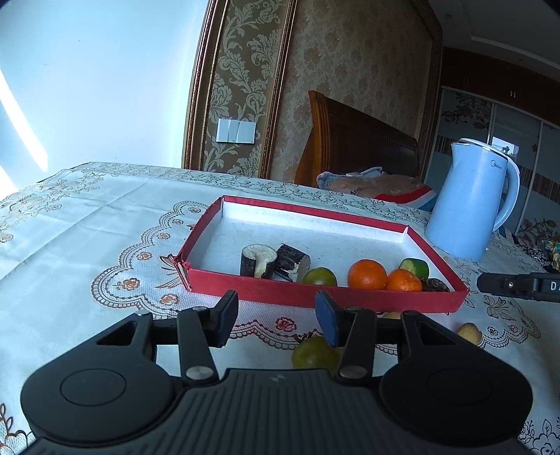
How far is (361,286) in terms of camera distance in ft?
0.835

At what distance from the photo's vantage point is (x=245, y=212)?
394 millimetres

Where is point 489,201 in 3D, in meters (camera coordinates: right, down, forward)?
(0.417, -0.063, 0.387)

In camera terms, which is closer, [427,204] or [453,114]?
[427,204]

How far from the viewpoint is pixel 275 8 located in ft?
2.627

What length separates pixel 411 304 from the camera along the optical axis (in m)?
0.243

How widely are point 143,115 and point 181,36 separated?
31.1cm

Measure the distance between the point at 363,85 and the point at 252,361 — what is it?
179.1 centimetres

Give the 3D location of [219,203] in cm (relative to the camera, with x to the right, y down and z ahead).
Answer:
(-8.3, -4.3, 37.0)

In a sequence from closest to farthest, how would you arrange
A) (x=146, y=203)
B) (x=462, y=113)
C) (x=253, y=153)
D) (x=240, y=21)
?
(x=146, y=203), (x=240, y=21), (x=253, y=153), (x=462, y=113)

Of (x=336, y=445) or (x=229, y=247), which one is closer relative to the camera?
(x=336, y=445)

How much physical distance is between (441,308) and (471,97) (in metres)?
3.878

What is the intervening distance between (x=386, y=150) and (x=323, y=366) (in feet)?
6.532

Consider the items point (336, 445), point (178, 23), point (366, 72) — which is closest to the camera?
point (336, 445)

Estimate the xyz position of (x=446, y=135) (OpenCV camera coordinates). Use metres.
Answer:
(2.395, -1.371, 2.955)

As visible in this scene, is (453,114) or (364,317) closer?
(364,317)

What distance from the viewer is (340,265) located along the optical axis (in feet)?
1.069

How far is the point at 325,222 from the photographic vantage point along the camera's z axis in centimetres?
40.5

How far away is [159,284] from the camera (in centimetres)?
23.3

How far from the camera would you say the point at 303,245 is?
35.8 cm

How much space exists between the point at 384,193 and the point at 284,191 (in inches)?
31.93

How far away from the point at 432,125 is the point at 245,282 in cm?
351.7

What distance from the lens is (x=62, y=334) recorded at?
0.469 feet
